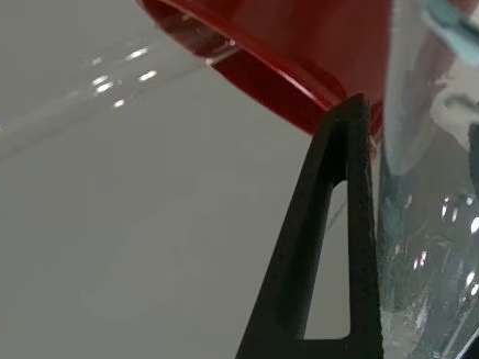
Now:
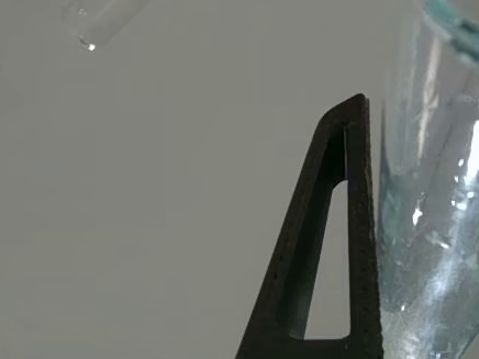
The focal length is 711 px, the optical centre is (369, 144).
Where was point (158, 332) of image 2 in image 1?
out of view
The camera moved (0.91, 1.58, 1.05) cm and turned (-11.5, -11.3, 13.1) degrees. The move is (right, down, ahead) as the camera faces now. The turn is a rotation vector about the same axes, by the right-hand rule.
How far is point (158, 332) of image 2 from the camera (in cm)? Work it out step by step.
Same point in image 1: out of view, so can't triangulate
Estimated depth ≈ 46.4 cm
